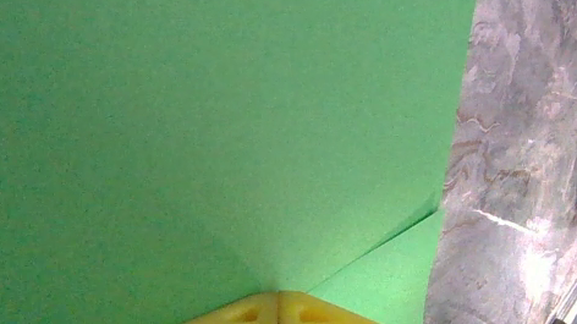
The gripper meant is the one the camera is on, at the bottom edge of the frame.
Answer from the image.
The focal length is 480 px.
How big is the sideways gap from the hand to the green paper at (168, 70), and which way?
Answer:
1.4 centimeters to the left
